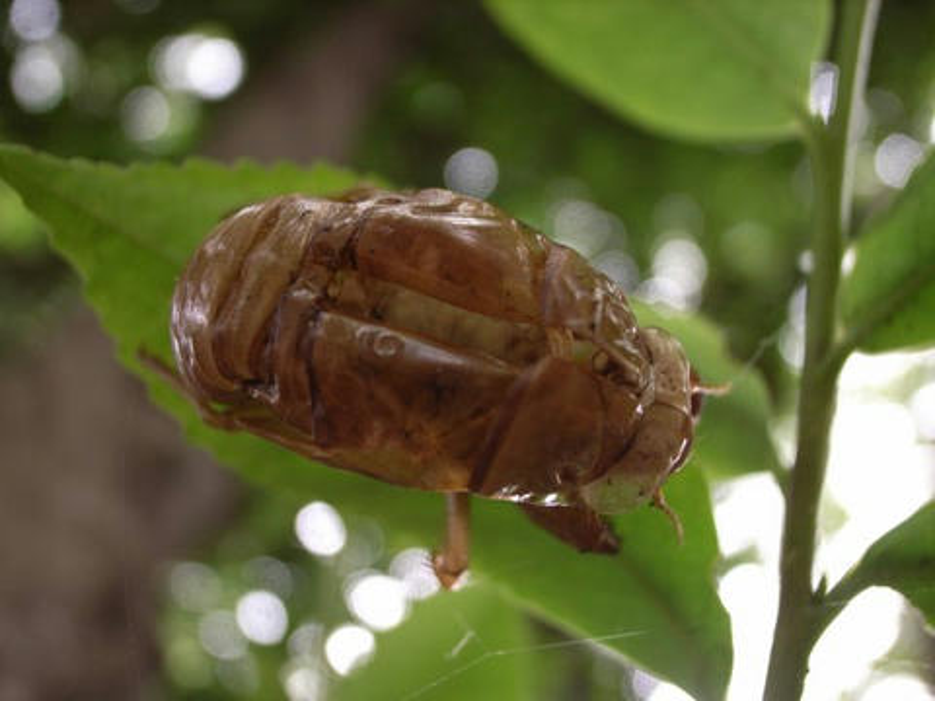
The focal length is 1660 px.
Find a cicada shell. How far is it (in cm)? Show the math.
Location: (433, 357)
Opposite edges: (184, 275), (690, 439)
Size in the image = √((690 − 184)² + (439 − 275)²) = 532 px
True size ≈ 2.6 cm
Depth = focal length × true size ÷ size in the image = 1660 × 2.6 ÷ 532 = 8.1 cm
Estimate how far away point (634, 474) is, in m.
0.08
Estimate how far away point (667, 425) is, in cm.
8.2
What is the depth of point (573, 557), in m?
0.09
